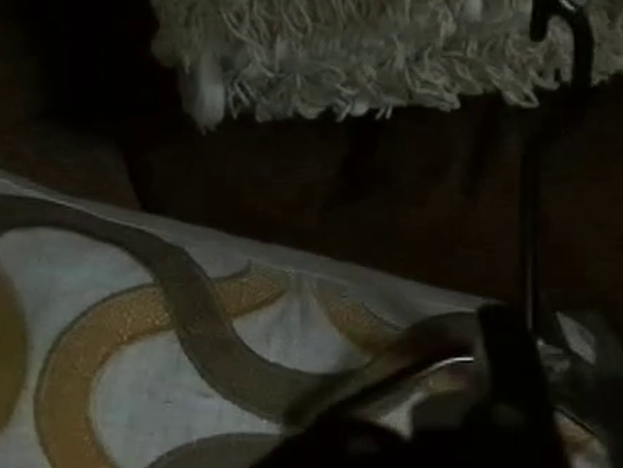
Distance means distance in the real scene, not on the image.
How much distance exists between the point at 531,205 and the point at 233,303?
0.185m

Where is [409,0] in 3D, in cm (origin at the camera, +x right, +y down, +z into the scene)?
(3.7, -8.8, 38.7)

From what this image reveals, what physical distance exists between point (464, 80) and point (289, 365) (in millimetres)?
141

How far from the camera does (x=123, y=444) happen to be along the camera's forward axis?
1.267 ft

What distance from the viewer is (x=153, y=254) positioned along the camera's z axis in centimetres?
40.7

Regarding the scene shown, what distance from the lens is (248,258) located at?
16.93 inches

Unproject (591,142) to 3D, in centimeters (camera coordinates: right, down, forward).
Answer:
(13.9, -4.6, 50.5)

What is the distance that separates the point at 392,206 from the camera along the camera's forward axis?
1.858ft

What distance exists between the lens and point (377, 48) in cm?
42.6

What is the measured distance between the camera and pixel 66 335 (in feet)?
1.261

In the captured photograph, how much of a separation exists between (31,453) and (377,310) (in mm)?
144

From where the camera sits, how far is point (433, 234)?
0.554m

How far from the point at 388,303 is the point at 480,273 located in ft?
0.427

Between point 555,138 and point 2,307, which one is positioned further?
point 555,138

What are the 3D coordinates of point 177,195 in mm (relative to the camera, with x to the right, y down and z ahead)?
(-84, -24, 650)

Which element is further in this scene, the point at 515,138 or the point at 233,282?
the point at 515,138

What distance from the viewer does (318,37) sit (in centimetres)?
42.2

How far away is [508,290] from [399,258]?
66 millimetres

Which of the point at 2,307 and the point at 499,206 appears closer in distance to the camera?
the point at 2,307

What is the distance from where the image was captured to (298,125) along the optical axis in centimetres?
59.9
